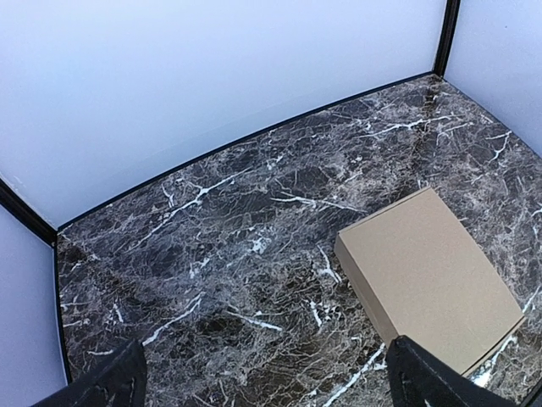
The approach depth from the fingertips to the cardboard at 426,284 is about 19.7 cm.
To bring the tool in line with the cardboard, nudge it right.
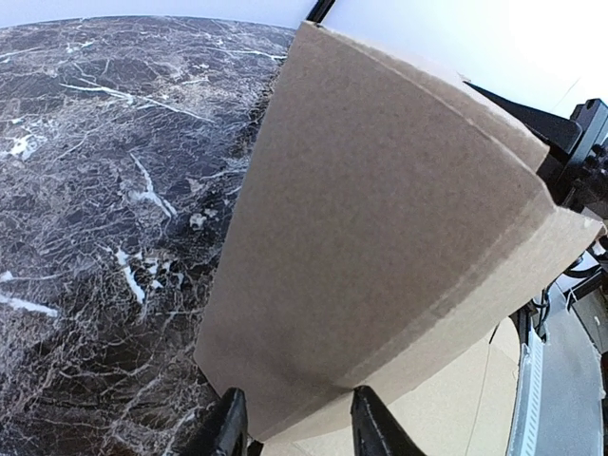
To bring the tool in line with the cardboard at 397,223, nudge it right.
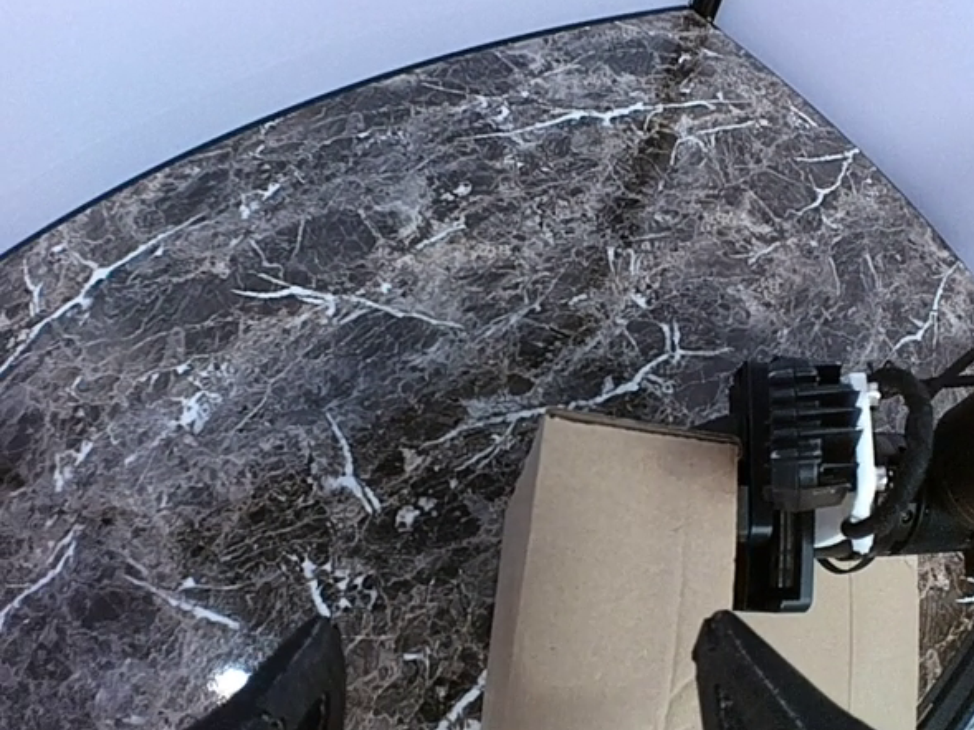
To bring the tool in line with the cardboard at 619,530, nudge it right.
